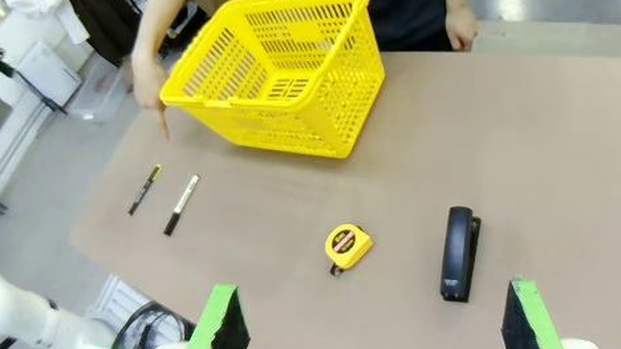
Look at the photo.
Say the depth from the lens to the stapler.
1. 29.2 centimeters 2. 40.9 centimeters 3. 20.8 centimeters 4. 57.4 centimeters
4.
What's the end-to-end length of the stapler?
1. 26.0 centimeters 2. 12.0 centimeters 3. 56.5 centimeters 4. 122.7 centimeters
2.
